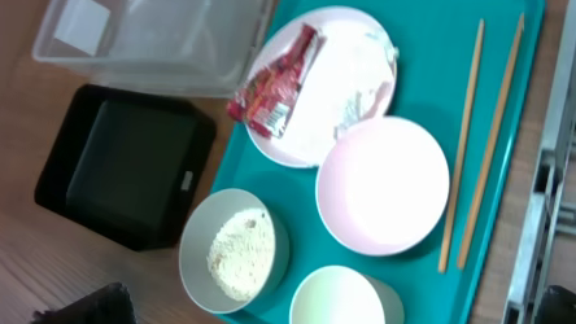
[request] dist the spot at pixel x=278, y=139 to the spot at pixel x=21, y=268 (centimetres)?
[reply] About 48.5 cm.
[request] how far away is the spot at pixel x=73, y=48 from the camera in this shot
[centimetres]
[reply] About 66.1 cm.
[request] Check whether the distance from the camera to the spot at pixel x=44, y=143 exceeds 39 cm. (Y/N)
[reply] Y.
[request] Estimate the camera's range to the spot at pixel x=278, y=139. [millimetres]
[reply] About 476 mm.
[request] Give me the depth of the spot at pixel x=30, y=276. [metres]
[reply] About 0.670 m.
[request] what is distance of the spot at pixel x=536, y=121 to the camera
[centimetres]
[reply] About 33.7 cm.
